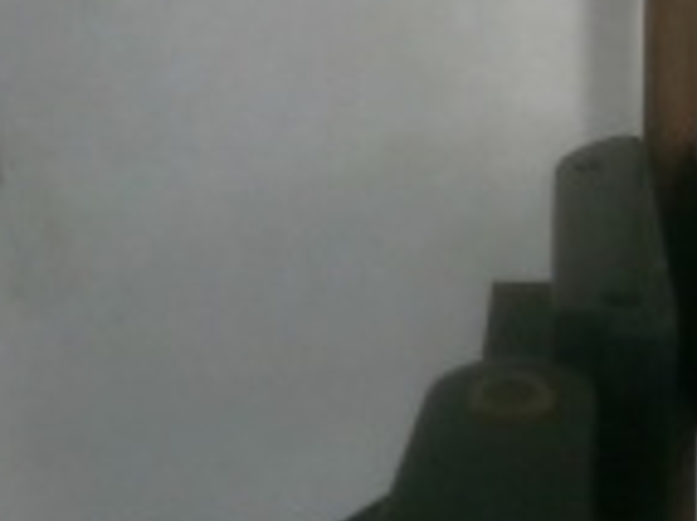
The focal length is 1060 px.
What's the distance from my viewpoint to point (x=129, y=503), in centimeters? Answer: 13.7 centimeters.
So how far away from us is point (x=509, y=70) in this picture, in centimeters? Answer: 11.8 centimeters.
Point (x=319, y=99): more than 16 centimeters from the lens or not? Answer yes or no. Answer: No.
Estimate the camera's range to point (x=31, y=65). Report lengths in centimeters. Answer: 12.6 centimeters.
